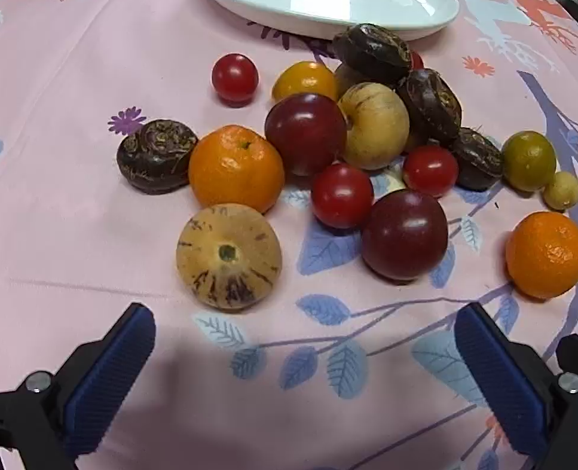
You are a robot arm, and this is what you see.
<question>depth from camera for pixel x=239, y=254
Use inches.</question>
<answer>5.3 inches</answer>
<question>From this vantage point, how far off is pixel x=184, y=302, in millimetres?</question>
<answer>152 millimetres</answer>
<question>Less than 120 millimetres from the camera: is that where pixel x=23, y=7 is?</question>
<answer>no</answer>
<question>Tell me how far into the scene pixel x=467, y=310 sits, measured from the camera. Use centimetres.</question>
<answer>10.3 centimetres</answer>
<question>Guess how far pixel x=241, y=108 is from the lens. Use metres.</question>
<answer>0.216 metres</answer>
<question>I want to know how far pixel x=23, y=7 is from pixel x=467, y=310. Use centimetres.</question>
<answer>46.3 centimetres</answer>
